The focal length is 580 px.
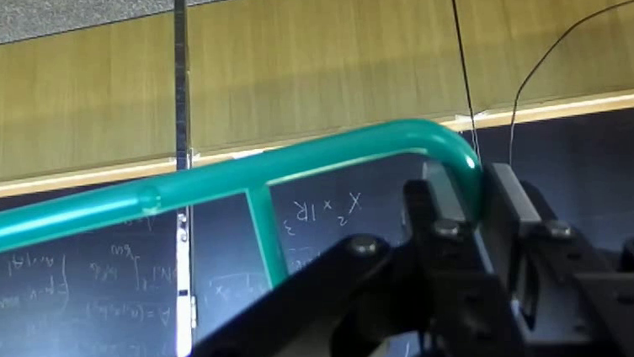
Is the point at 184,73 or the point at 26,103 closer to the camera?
the point at 184,73

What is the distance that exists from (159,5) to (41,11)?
452mm

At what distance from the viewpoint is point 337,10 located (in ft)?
7.163

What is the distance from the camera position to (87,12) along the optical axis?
232.8 cm

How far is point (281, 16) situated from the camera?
7.353 feet

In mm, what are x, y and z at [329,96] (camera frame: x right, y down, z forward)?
(50, -308, 2134)

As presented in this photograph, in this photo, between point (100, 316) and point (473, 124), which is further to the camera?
point (100, 316)

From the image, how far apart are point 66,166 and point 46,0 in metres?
0.648

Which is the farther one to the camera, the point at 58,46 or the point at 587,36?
the point at 58,46

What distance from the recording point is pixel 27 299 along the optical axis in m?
2.327

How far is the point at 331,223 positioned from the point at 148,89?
0.933 meters

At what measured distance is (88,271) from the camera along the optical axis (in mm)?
2281

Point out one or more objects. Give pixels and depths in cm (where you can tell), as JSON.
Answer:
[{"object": "blackboard", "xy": [77, 333], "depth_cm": 225.1}, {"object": "green plastic hanger", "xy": [34, 226]}]

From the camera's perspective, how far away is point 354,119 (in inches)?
82.30

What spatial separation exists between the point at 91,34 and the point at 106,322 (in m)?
1.174

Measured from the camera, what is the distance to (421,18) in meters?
2.088

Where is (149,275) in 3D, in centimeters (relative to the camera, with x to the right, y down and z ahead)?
(-61.3, 35.4, 221.2)

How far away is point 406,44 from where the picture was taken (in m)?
2.087
